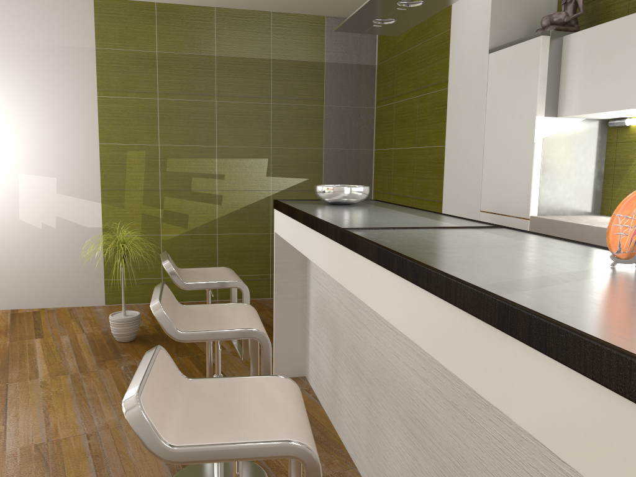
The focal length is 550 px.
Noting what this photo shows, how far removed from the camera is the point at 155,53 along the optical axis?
497 cm

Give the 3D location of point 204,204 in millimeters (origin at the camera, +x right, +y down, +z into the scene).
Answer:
(-1086, -323, 5250)

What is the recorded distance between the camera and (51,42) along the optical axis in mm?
4761

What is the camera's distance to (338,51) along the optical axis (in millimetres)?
5350

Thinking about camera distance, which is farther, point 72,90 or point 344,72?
point 344,72

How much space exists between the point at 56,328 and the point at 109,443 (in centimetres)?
212

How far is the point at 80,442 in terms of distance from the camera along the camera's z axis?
8.76 feet

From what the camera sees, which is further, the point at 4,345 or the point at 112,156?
the point at 112,156

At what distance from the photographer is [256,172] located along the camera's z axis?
532 centimetres

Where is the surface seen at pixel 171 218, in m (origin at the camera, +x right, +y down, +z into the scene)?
(-1.38, -0.18, 5.20)

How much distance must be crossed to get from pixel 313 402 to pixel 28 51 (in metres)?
3.87

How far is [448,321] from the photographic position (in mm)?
1148

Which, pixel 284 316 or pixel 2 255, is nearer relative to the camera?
pixel 284 316

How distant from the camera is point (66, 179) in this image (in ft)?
16.2

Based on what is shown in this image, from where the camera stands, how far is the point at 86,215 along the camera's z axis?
16.5ft

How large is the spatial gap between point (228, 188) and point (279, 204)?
88.1 inches

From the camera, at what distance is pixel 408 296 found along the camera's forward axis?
4.43 ft

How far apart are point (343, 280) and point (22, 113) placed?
4.10 metres

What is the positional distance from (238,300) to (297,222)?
294 cm

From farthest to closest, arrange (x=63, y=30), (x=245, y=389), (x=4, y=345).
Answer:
(x=63, y=30) → (x=4, y=345) → (x=245, y=389)

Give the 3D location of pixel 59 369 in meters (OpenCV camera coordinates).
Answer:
(-1.68, 0.85, 3.58)

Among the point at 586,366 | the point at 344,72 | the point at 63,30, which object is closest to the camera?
the point at 586,366

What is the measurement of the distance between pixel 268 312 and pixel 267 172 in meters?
1.36
